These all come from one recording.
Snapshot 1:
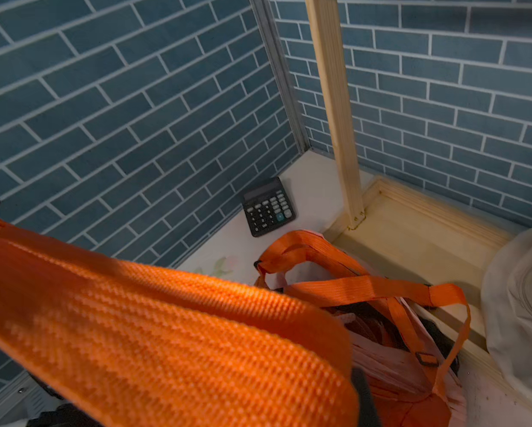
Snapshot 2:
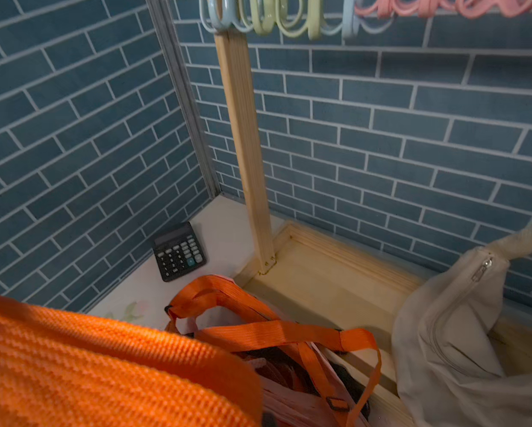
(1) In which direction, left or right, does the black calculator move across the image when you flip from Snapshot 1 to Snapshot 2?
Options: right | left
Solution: left
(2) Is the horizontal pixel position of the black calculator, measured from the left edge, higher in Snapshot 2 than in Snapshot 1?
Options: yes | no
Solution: no
